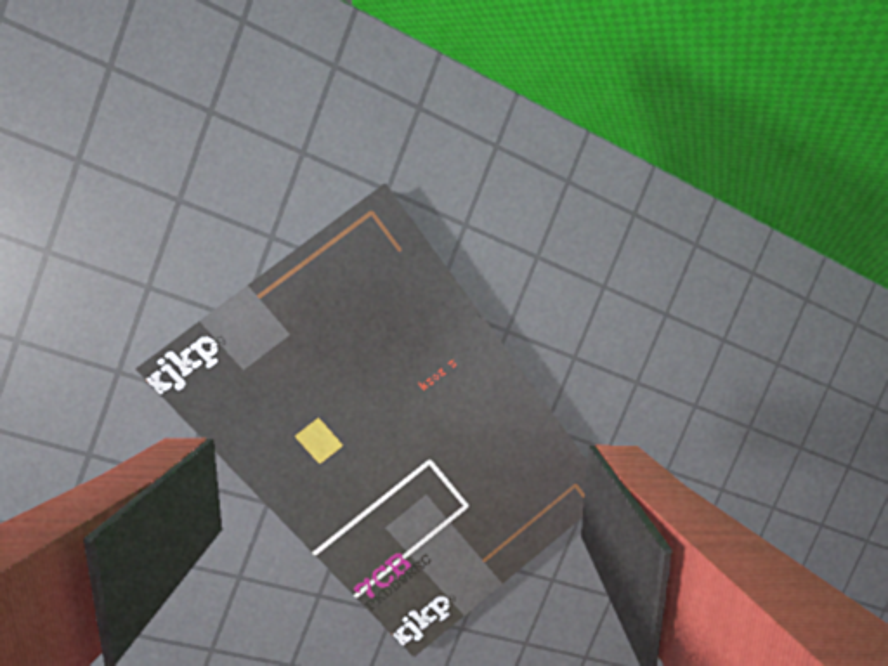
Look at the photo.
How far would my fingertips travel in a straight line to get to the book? 4.4 inches
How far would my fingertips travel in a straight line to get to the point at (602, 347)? 6.6 inches
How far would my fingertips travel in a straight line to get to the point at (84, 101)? 8.2 inches
